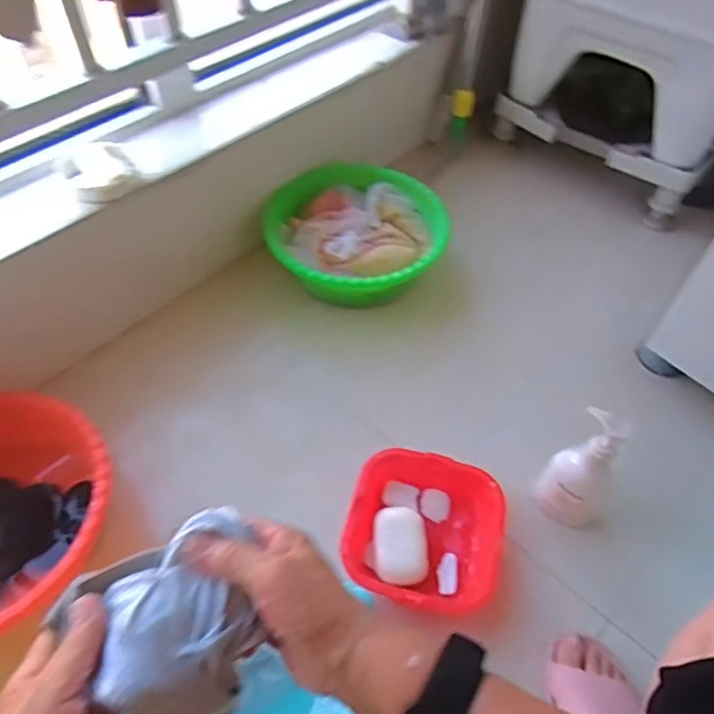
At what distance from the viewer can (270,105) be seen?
39.49 inches

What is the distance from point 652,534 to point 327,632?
1.832 feet

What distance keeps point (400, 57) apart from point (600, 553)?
3.001 ft

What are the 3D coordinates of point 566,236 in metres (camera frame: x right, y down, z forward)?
(0.412, -0.237, 1.131)

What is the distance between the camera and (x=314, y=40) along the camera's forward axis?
1059 millimetres

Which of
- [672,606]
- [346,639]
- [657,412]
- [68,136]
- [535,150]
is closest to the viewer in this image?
[346,639]

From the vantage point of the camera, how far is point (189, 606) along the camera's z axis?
31.9cm

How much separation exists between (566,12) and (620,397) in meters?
0.707

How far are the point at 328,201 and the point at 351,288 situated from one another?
22.6 cm

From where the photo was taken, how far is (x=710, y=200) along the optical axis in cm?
126.4

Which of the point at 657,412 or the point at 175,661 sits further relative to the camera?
the point at 657,412

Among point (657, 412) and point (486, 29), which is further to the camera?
point (486, 29)

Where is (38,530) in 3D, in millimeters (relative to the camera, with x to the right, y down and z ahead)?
(-391, 213, 704)

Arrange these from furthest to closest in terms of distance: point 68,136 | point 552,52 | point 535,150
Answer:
point 535,150 → point 552,52 → point 68,136

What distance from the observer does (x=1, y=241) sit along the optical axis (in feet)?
2.481

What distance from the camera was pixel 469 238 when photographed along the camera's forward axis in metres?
1.190

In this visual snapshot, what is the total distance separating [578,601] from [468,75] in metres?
0.995

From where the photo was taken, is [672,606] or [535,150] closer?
[672,606]

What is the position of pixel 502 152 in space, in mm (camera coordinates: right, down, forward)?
(339, -477, 1341)

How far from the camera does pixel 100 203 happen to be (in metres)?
0.793

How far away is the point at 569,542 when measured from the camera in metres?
0.738

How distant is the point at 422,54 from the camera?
1.107 metres

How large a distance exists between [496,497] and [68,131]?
80.7 centimetres
